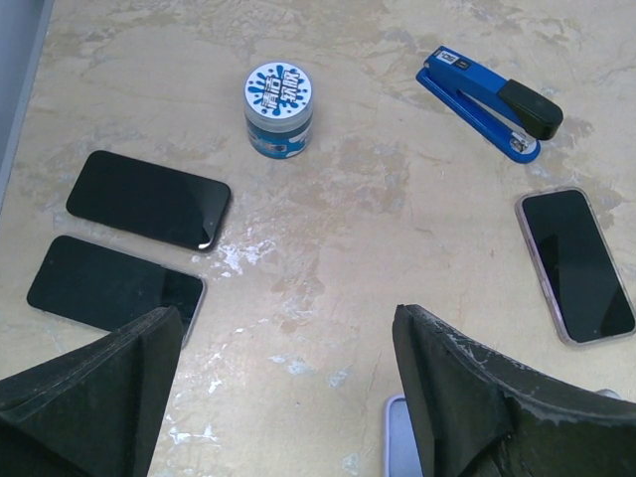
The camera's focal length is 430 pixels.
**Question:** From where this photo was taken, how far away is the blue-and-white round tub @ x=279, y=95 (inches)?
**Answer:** ~14.6 inches.

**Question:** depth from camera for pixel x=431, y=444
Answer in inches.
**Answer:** ~4.4 inches.

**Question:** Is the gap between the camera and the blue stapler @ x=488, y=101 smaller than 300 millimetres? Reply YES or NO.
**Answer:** NO.

